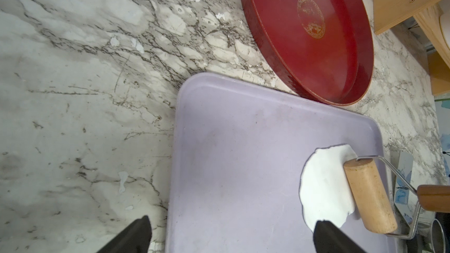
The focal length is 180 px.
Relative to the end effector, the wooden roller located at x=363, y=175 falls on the right.
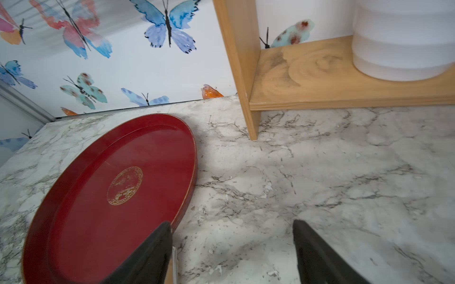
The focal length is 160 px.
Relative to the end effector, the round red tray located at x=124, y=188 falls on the left.
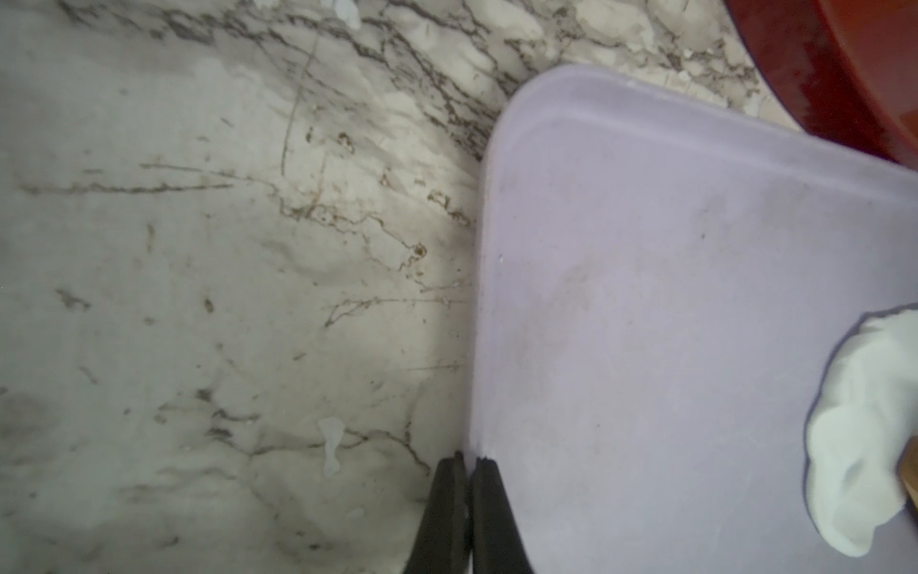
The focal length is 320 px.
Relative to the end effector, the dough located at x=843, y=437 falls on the right.
